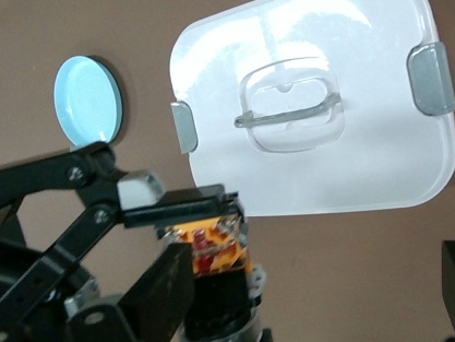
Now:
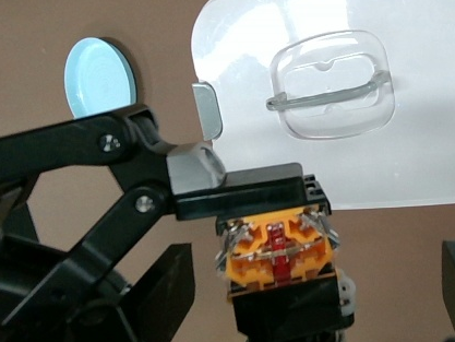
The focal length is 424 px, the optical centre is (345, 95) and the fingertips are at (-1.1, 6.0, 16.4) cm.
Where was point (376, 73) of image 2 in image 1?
[329, 95]
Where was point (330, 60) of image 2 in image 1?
[290, 83]
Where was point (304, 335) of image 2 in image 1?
[222, 313]
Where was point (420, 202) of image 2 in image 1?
[367, 207]
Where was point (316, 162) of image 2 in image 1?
[279, 172]
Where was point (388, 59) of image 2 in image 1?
[339, 83]
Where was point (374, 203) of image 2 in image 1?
[331, 208]
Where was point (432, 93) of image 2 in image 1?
[375, 112]
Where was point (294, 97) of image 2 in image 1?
[258, 116]
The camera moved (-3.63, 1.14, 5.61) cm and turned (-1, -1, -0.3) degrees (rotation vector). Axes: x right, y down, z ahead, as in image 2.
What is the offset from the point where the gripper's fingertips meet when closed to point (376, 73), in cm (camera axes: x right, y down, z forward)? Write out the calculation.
Match in image 1: (329, 95)
Lens distortion: small
Without the rotation = (329, 95) rotated by (1, 1, 0.3) degrees = (336, 88)
Parallax in x = 336 - 376 = -40 px
Pixels from centre = 336 - 345 = -9 px
Depth = (focal length × move right - pixels from centre × move ahead) / parallax = (424 × (-3.63) - (-9) × 5.61) / (-40) = (-1539.12 - (-50.49)) / (-40) = -1488.63 / (-40) = 37.2 cm
Right of the camera = (x - centre x) × depth / focal length = (376 - 345) × 37.2 / 424 = 2.7 cm
Down from the camera = (y - centre y) × depth / focal length = (73 - 95) × 37.2 / 424 = -1.9 cm
Offset = (right, down, depth) - fingertips = (2.7, -1.9, 37.2) - (-1.1, 6.0, 16.4) = (3.8, -7.9, 20.8) cm
Is that point where the fingertips would close? no
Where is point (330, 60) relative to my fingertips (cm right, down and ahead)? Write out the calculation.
Match in image 1: (290, 83)
Lens distortion: small
Without the rotation = (290, 83) rotated by (1, 1, 0.3) degrees = (298, 75)
Parallax in x = 298 - 330 = -32 px
Pixels from centre = 298 - 345 = -47 px
Depth = (focal length × move right - pixels from centre × move ahead) / parallax = (424 × (-3.63) - (-47) × 5.61) / (-32) = (-1539.12 - (-263.67)) / (-32) = -1275.45 / (-32) = 39.9 cm
Right of the camera = (x - centre x) × depth / focal length = (330 - 345) × 39.9 / 424 = -1.4 cm
Down from the camera = (y - centre y) × depth / focal length = (60 - 95) × 39.9 / 424 = -3.3 cm
Offset = (right, down, depth) - fingertips = (-1.4, -3.3, 39.9) - (-1.1, 6.0, 16.4) = (-0.3, -9.3, 23.5) cm
Is that point where the fingertips would close? no
